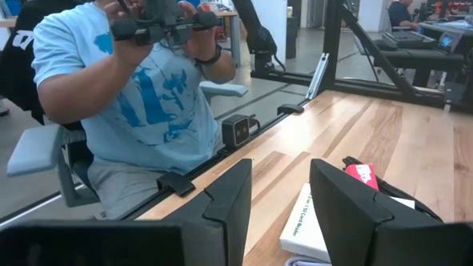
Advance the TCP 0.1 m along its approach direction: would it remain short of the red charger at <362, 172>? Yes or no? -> Yes.
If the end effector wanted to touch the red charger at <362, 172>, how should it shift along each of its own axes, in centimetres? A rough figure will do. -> 12 cm right, 12 cm down, 19 cm forward.
